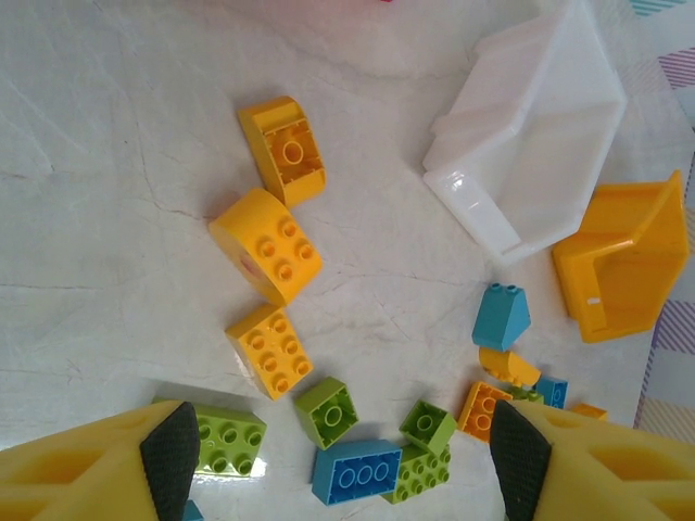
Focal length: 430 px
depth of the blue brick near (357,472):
0.29 m
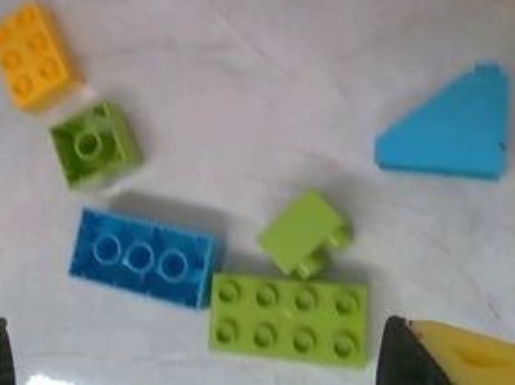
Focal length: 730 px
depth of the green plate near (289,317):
0.29 m
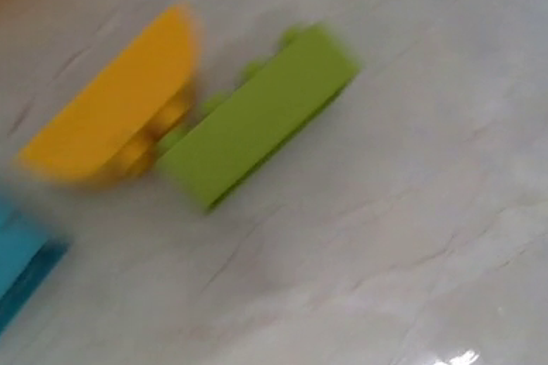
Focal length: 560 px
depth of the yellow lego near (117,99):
0.15 m
